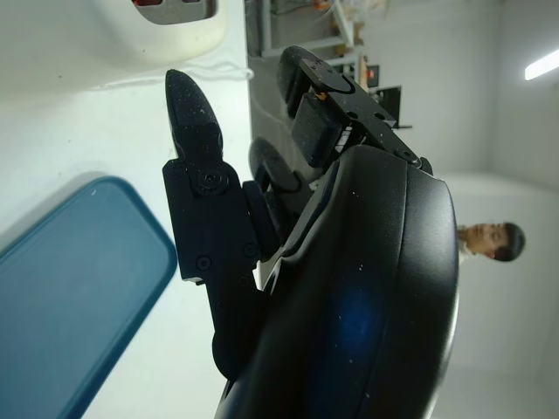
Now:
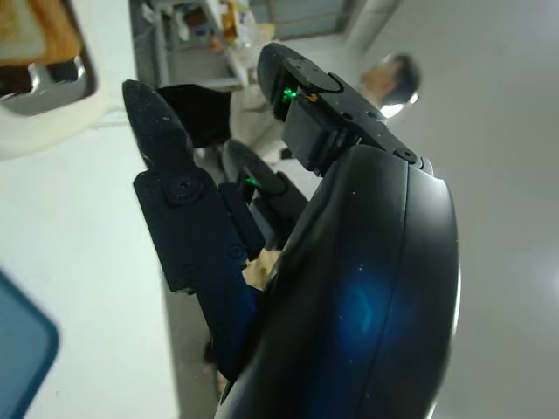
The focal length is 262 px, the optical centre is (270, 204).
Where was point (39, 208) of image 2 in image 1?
[165, 143]
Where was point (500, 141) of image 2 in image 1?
out of view
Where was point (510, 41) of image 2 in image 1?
out of view
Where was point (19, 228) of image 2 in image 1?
[150, 157]
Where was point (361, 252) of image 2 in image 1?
on the gripper
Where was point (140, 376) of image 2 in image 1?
hidden
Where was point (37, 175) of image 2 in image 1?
[164, 113]
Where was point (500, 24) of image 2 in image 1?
out of view
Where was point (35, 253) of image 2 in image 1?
[160, 181]
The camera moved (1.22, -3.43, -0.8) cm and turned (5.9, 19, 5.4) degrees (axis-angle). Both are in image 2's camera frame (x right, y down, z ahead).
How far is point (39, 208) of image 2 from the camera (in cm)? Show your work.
Same point in image 1: (165, 143)
Lens distortion: small
Corrected for the turn = (165, 143) rotated by (-5.9, -19, -5.4) degrees = (42, 177)
Shift in y = 177 − 208 = -31 px
Pixels from centre = 177 − 204 = -27 px
Depth = (focal length × move down − pixels from centre × move ahead) / shift = (262 × (-3.43) − (-27) × (-0.8)) / (-31) = (-898.66 − 21.6) / (-31) = -920.26 / (-31) = 29.7 cm
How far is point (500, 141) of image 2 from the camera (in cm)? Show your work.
Same point in image 1: out of view, so can't triangulate
Depth ≈ 202.7 cm
